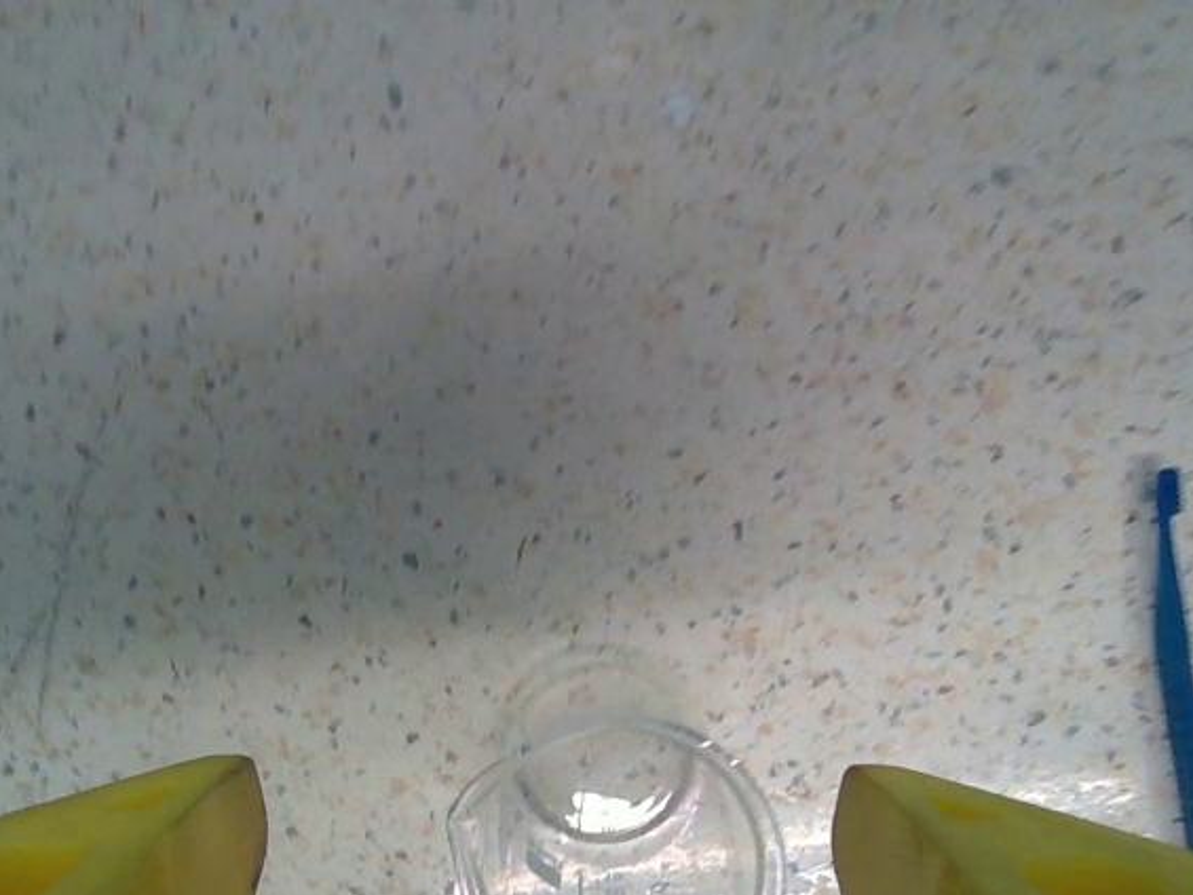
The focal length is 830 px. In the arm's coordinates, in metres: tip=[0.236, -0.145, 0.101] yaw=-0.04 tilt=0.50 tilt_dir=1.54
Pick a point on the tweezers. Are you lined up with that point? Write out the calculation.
Tweezers: at (1179, 655)
Going straight down, the gripper lands at: (550, 669)
Error right in the image ≈ 0.136 m
Error up in the image ≈ 0.003 m
Image right, in the arm's axes = (cos(yaw), sin(yaw)) = (cos(-0.04), sin(-0.04)) = (0.999, -0.040)
Image up, in the arm's axes = (-sin(yaw), cos(yaw)) = (0.040, 0.999)
Move = error right · image right + error up · image up = 0.136 · (0.999, -0.040) + 0.003 · (0.040, 0.999) = (0.136, -0.002) m
Target = tip + move = (0.236, -0.145) + (0.136, -0.002) = (0.372, -0.147) m
Distance to move = √(0.136² + (-0.002)²) = 0.136 m
Lined up (within 0.02 m)? 0.136 ≥ 0.02, so no
